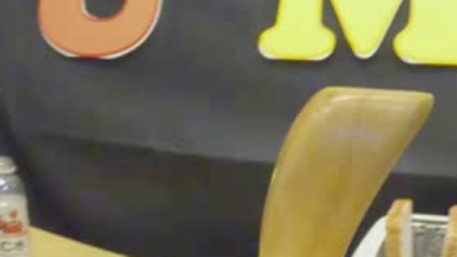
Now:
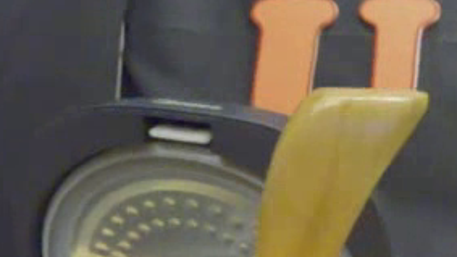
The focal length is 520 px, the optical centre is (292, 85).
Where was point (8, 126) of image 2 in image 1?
out of view
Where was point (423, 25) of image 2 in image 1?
out of view
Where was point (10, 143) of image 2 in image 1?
out of view
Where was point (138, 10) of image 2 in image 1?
out of view
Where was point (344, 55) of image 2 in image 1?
out of view
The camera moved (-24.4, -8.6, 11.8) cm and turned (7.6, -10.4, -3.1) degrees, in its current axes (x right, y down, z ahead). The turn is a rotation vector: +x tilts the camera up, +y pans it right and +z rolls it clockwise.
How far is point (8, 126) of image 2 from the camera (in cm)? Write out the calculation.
Same point in image 1: out of view, so can't triangulate
Depth by eye ≈ 83.4 cm
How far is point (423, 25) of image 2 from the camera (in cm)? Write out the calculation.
Same point in image 1: out of view, so can't triangulate
Depth by eye ≈ 78.8 cm
